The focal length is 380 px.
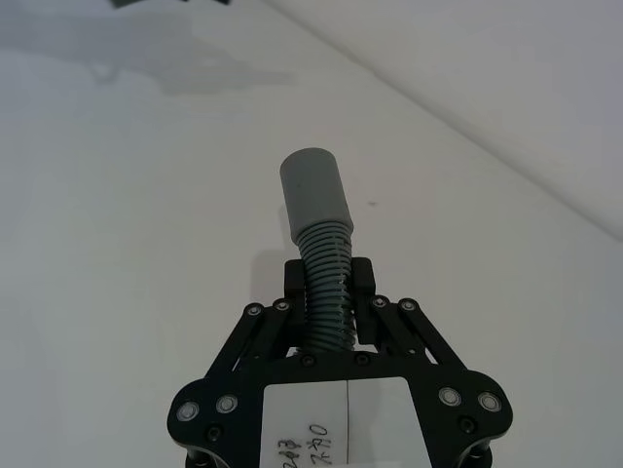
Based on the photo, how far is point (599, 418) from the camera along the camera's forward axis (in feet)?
0.740

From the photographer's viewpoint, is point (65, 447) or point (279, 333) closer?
point (279, 333)

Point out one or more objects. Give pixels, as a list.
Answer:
- grey sleeve (313,193)

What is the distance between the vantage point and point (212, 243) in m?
0.269

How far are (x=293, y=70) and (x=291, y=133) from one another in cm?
9.7

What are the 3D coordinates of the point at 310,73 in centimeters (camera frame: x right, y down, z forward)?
(-0.4, -16.6, 39.6)

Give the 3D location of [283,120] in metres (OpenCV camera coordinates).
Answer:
(-0.027, -0.104, 0.349)

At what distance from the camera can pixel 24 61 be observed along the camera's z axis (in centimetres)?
36.1

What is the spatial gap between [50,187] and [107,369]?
153 mm

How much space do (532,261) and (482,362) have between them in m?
0.097

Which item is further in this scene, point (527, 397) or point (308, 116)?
point (308, 116)

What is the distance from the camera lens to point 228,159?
0.315 meters

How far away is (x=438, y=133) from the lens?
0.361 meters

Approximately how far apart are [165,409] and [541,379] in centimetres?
22.4

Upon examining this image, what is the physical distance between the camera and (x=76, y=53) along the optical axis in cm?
37.6

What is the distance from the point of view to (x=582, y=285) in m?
0.278

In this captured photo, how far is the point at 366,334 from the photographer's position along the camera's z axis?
152 mm

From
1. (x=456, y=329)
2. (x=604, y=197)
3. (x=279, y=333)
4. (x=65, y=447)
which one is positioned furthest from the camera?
(x=604, y=197)
